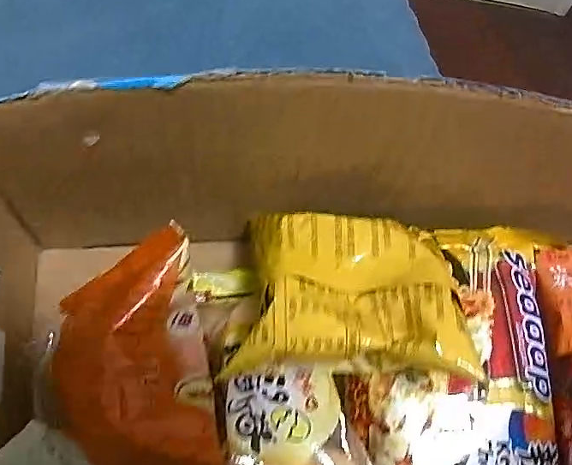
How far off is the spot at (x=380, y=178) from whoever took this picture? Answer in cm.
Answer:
20.1
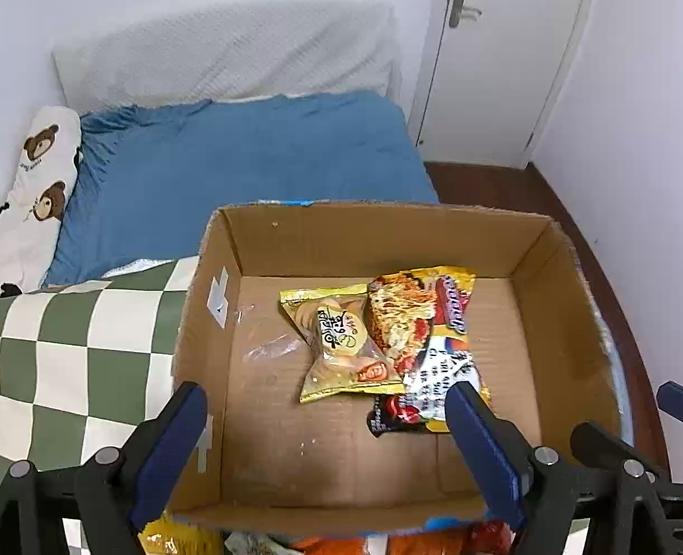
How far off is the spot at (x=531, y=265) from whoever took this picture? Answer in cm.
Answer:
30.0
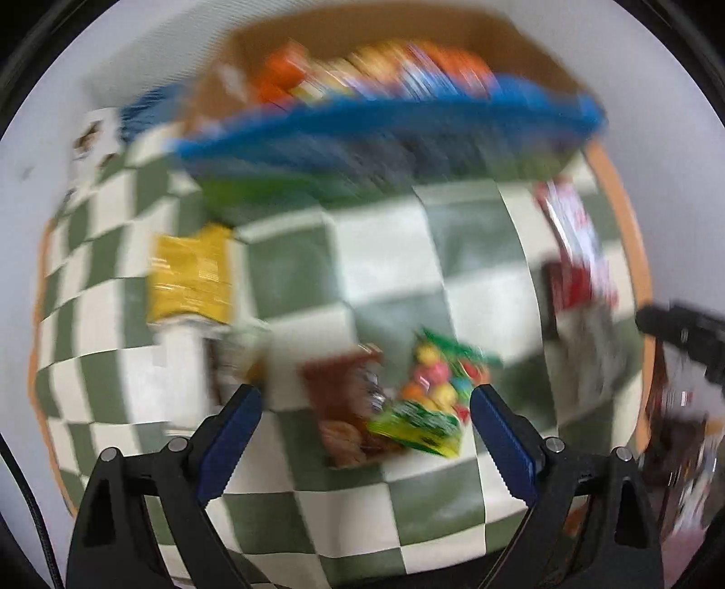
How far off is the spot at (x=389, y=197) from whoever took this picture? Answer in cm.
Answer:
18.7
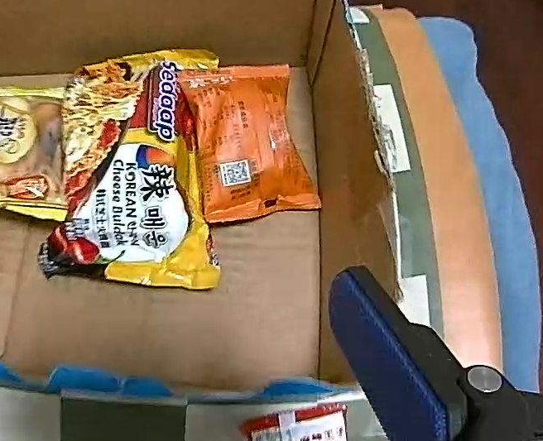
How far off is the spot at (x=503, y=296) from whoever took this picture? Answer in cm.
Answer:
28.9
